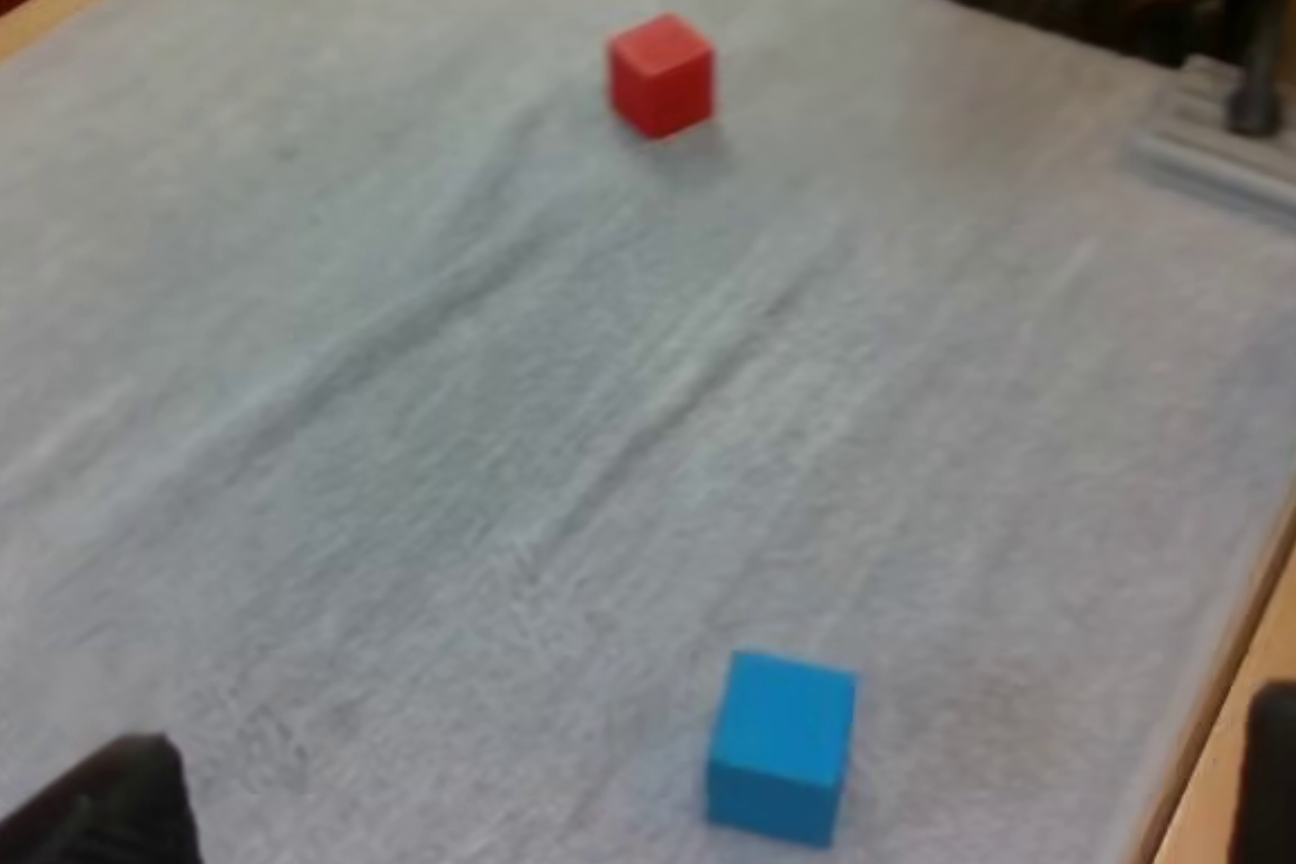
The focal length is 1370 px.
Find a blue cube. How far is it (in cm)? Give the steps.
Location: (784, 725)
Endpoints: (713, 734), (845, 762)
Span in the image = √((845 - 713)² + (762 - 734)²) = 135 px
Physical span ≈ 3.0 cm
Distance = focal length × physical span / span in the image = 1370 × 3.0 / 135 = 30.4 cm
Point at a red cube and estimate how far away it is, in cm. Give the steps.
Location: (662, 61)
Endpoints: (612, 99), (714, 54)
Span in the image = √((714 - 612)² + (99 - 54)²) = 111 px
Physical span ≈ 4.2 cm
Distance = focal length × physical span / span in the image = 1370 × 4.2 / 111 = 51.8 cm
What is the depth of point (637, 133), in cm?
51.2
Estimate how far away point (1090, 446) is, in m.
0.407
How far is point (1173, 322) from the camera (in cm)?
44.4
